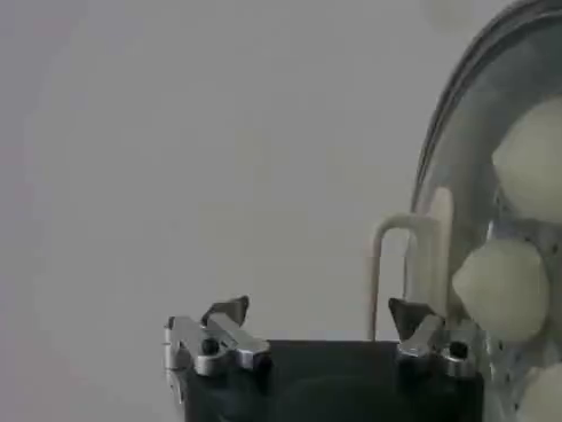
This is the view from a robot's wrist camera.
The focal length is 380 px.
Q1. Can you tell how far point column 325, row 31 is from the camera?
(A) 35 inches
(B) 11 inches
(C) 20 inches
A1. C

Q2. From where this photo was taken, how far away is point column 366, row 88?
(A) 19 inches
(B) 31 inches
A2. A

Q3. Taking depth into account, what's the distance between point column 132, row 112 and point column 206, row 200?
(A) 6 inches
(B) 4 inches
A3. A

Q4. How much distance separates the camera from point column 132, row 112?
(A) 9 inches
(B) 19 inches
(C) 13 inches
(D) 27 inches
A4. B

